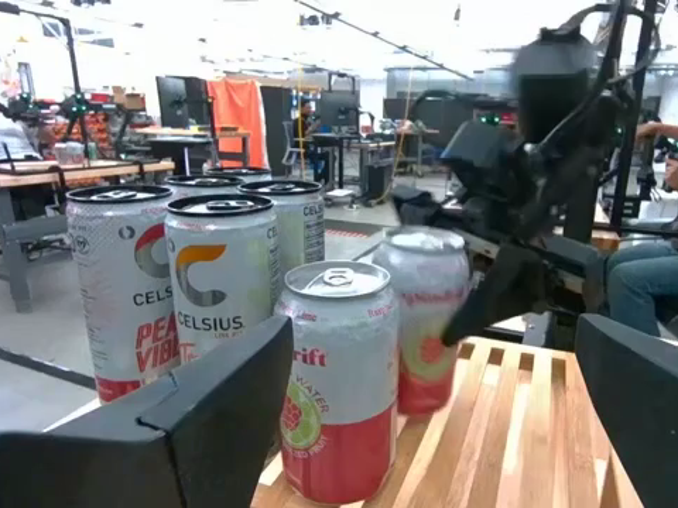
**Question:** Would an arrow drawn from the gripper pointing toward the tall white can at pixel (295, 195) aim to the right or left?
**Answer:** left

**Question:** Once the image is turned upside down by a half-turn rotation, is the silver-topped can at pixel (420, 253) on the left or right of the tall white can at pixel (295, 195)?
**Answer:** left

